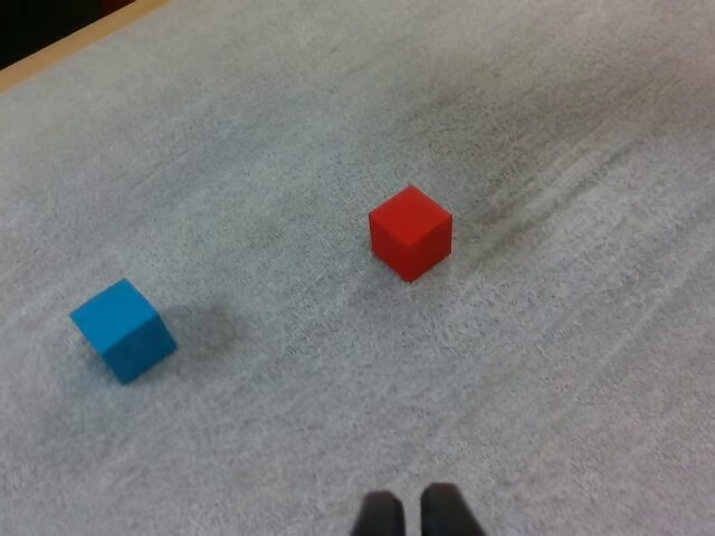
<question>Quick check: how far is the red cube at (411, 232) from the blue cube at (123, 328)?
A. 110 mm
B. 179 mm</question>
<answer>B</answer>
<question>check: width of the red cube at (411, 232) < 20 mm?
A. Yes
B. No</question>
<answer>B</answer>
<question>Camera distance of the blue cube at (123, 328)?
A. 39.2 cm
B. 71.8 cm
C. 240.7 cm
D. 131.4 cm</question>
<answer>A</answer>
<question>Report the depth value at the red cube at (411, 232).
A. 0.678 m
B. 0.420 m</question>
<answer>B</answer>
